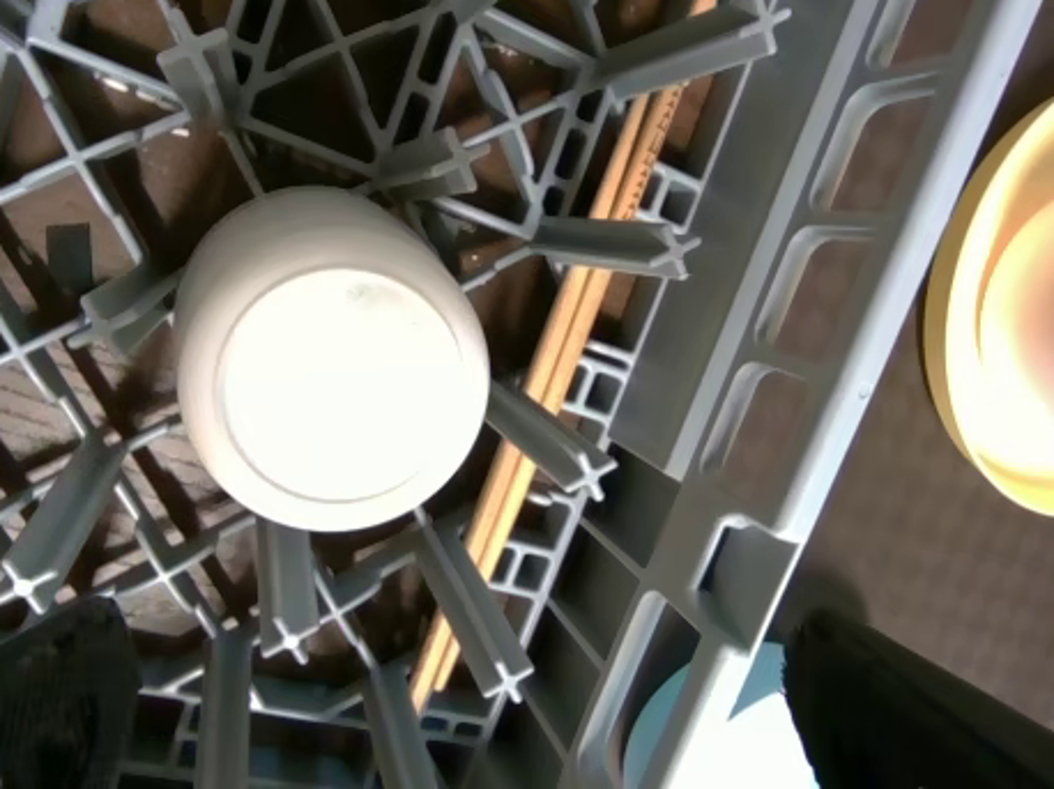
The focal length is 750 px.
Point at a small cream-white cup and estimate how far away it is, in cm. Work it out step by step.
Location: (332, 357)
Edge pixels: (178, 372), (485, 344)
Span in pixels = √((485 - 178)² + (372 - 344)²) = 308 px
Actual span ≈ 5.5 cm
Distance from the camera = focal length × actual span / span in pixels = 750 × 5.5 / 308 = 13.4 cm
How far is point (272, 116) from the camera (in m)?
0.216
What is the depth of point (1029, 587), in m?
0.344
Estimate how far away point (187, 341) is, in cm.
13.1
